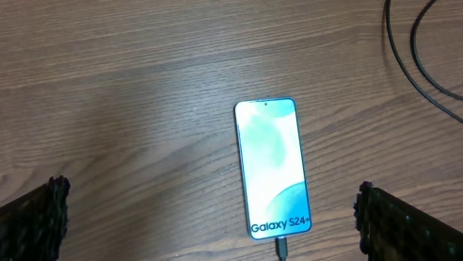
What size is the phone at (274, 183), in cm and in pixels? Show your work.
Physical size: about 15.6 cm
Opposite edges: (265, 100), (281, 236)
Size in the image = sqrt((281 - 265)^2 + (236 - 100)^2) = 137 px
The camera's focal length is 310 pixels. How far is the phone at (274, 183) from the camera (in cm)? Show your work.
Depth = focal length * physical size / size in the image = 310 * 15.6 / 137 = 35.3 cm
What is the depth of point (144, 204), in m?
0.337
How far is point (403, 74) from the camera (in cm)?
41.1
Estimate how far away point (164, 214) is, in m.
0.339
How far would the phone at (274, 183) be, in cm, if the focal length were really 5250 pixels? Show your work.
Depth = focal length * physical size / size in the image = 5250 * 15.6 / 137 = 597.8 cm
